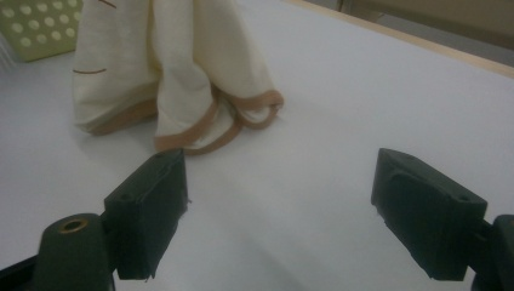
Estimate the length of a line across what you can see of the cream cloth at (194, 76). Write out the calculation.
Physical size ≈ 14.2 cm
Edges: (74, 76), (269, 76)
Size in pixels = 269 − 74 = 195 px
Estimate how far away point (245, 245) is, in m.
0.16
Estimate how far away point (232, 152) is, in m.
0.21
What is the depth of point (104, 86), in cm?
18.7
